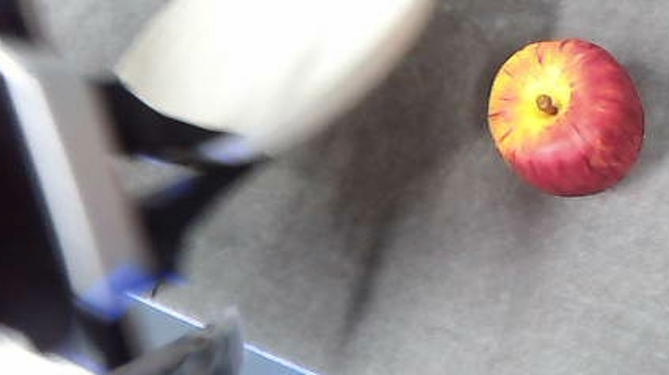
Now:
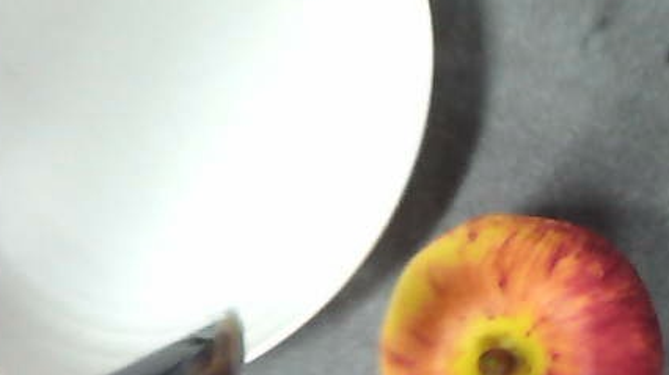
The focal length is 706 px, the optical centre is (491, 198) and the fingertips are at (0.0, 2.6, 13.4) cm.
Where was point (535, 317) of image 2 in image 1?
[559, 70]
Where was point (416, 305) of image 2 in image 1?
[501, 85]
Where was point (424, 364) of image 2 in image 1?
[510, 111]
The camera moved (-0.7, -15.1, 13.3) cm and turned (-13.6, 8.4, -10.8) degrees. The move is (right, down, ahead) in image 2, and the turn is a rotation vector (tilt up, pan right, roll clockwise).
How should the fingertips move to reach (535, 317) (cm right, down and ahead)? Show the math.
In image 1: (559, 70)
Lens distortion: small
Without the rotation = (559, 70) rotated by (13.6, -8.4, 10.8) degrees = (497, -106)
Shift in y = -106 − 317 = -423 px
Pixels from centre = -106 − 198 = -304 px
Depth = (focal length × move down − pixels from centre × move ahead) / shift = (706 × (-15.1) − (-304) × 13.3) / (-423) = (-10660.6 − (-4043.2)) / (-423) = -6617.4 / (-423) = 15.6 cm
Right of the camera = (x − centre x) × depth / focal length = (535 − 491) × 15.6 / 706 = 1.0 cm
Down from the camera = (y − centre y) × depth / focal length = (317 − 198) × 15.6 / 706 = 2.6 cm
From the fingertips = (right, down, depth) − fingertips = (1.0, 2.6, 15.6) − (0.0, 2.6, 13.4) = (1.0, 0.0, 2.2) cm
If I closed now, would that point be between the fingertips? no
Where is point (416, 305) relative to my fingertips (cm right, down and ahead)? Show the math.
In image 1: (501, 85)
Lens distortion: small
Without the rotation = (501, 85) rotated by (13.6, -8.4, 10.8) degrees = (434, -104)
Shift in y = -104 − 305 = -409 px
Pixels from centre = -104 − 198 = -302 px
Depth = (focal length × move down − pixels from centre × move ahead) / shift = (706 × (-15.1) − (-302) × 13.3) / (-409) = (-10660.6 − (-4016.6)) / (-409) = -6644 / (-409) = 16.2 cm
Right of the camera = (x − centre x) × depth / focal length = (416 − 491) × 16.2 / 706 = -1.7 cm
Down from the camera = (y − centre y) × depth / focal length = (305 − 198) × 16.2 / 706 = 2.5 cm
From the fingertips = (right, down, depth) − fingertips = (-1.7, 2.5, 16.2) − (0.0, 2.6, 13.4) = (-1.7, -0.1, 2.8) cm
If I closed now, would that point be between the fingertips? no
